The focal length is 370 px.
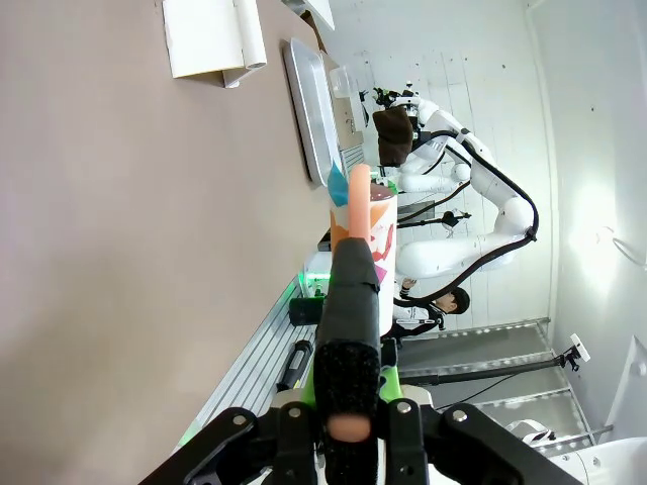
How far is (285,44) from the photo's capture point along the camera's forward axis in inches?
29.54

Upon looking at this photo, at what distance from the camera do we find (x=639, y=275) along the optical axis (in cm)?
182.7

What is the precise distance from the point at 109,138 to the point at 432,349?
439.2cm

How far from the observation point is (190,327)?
13.78 inches

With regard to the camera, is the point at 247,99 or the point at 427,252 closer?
the point at 247,99

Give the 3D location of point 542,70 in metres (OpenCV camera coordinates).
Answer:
(2.232, -1.812, 2.961)

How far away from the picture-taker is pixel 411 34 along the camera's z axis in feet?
10.686

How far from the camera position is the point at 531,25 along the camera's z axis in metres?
2.861

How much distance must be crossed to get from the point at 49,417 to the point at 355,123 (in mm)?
2896

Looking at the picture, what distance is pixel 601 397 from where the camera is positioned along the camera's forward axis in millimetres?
2300

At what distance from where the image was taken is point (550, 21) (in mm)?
2444

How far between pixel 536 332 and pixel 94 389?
4.519m

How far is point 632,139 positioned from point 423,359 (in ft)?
10.651

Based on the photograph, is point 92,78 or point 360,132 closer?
point 92,78

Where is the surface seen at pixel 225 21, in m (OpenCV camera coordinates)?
(-0.113, -0.262, 0.359)

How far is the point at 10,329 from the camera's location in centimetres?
16.2

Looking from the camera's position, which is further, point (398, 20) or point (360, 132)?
point (398, 20)

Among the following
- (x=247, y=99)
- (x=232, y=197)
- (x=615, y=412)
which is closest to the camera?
(x=232, y=197)

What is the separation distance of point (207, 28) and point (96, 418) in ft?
1.320

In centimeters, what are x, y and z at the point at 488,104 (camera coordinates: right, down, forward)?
(167.7, -145.4, 327.1)

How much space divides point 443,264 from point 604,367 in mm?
2607

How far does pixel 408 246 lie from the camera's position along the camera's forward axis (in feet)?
3.410

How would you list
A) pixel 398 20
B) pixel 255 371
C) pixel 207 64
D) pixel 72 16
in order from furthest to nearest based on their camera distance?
pixel 398 20 → pixel 255 371 → pixel 207 64 → pixel 72 16
